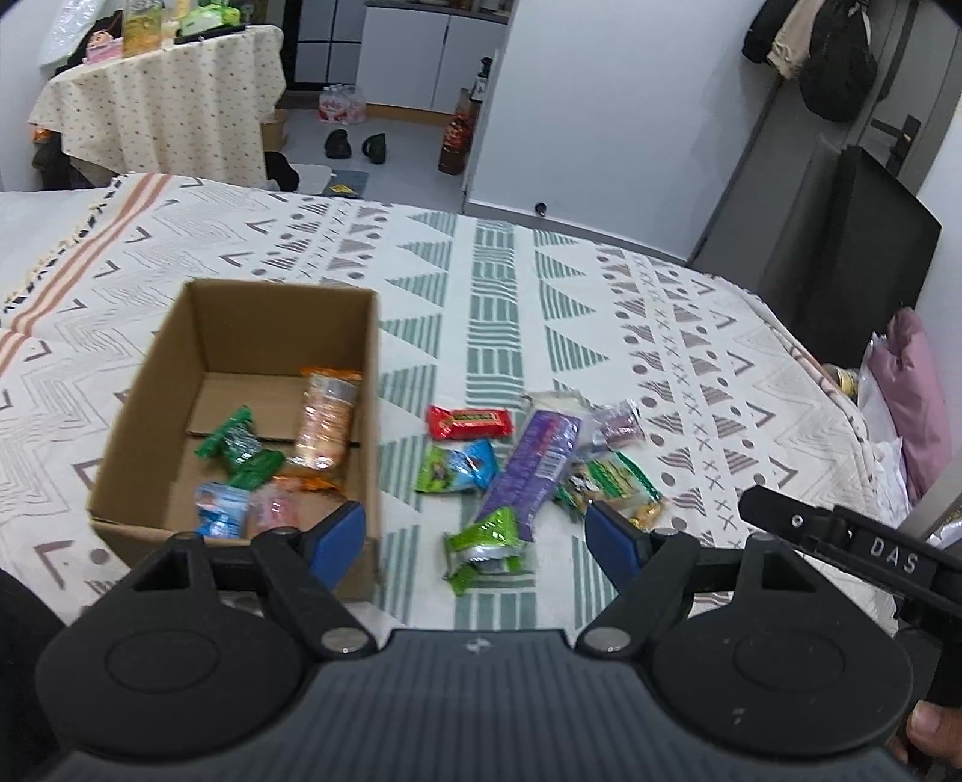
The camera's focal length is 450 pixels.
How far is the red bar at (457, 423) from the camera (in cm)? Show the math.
Actual span ≈ 7.4 cm
Endpoints: (425, 423), (513, 423)
Span in pixels = 513 - 425 = 88 px
Distance = focal length * actual span / span in pixels = 450 * 7.4 / 88 = 37.8 cm
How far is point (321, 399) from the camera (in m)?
0.321
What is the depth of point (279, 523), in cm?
25.7
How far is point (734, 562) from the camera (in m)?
0.082
